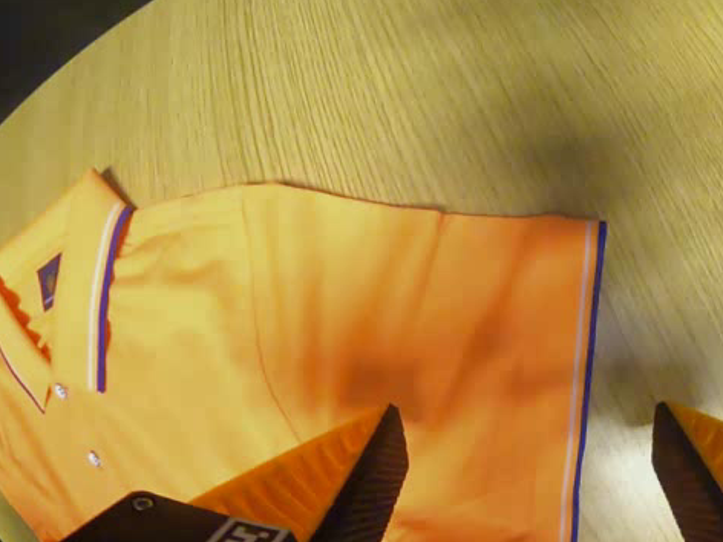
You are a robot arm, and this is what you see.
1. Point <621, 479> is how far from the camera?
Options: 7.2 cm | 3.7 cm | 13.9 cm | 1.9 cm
13.9 cm
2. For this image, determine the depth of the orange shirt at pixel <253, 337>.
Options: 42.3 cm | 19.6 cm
19.6 cm
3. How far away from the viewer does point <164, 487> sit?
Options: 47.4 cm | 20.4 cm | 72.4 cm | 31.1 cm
20.4 cm
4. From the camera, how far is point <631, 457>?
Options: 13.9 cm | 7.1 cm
13.9 cm
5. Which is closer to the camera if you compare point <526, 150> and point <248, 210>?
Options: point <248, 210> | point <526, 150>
point <526, 150>
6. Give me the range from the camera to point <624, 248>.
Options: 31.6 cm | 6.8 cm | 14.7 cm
14.7 cm
